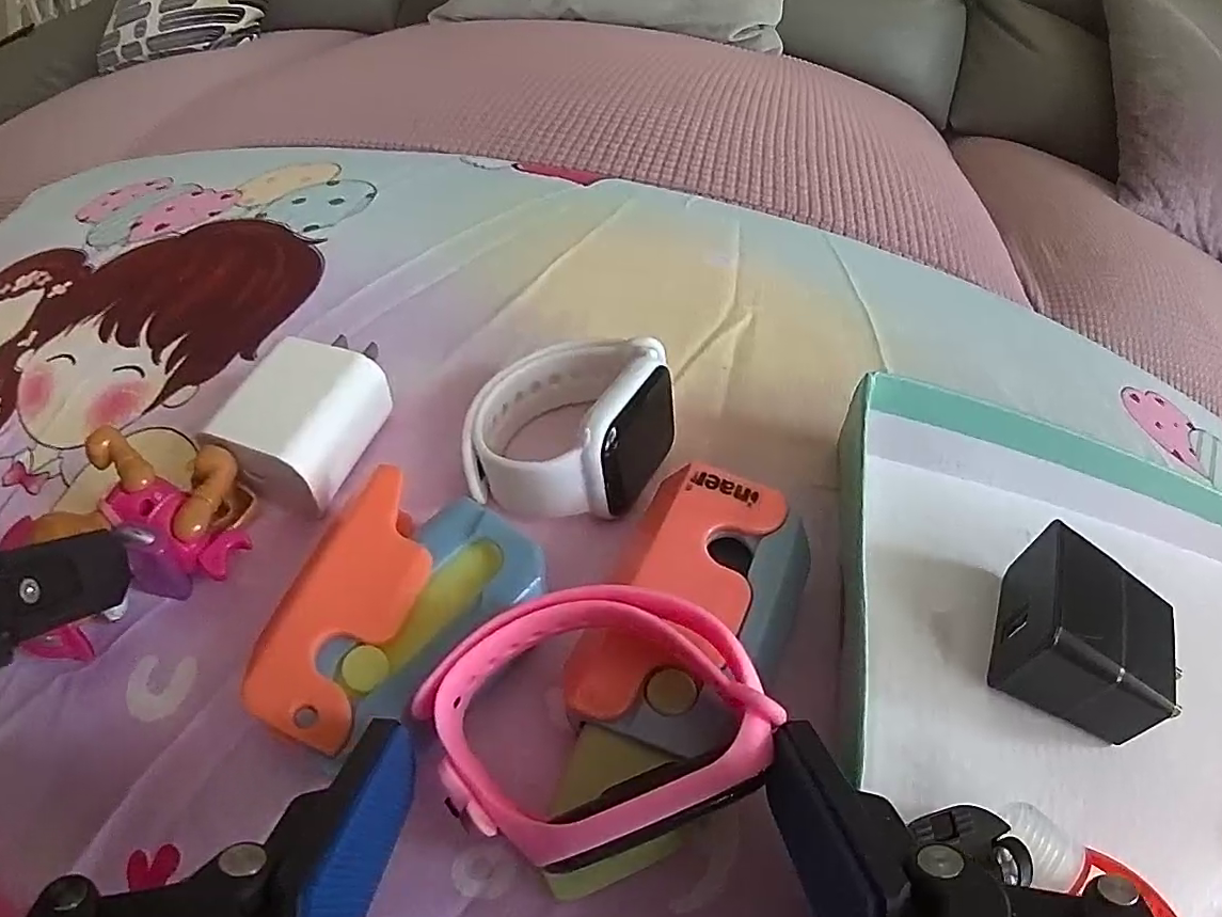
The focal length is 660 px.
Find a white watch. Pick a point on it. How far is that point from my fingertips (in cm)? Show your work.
Where the fingertips would meet: at (589, 738), depth ≈ 12.9 cm
White watch: at (622, 379), depth ≈ 16.2 cm
Forward = object depth − fingertip depth = 16.2 − 12.9 = 3.3 cm
Right of the fingertips ≈ 0.9 cm
Down from the fingertips ≈ -8.1 cm
Total distance = √(forward² + right² + down²) = √(3.3² + 0.9² + (-8.1)²) = 8.8 cm
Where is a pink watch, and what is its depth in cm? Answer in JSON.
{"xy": [652, 803], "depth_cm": 10.7}
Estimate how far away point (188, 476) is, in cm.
17.7
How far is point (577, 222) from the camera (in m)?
0.261
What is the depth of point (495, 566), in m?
0.149
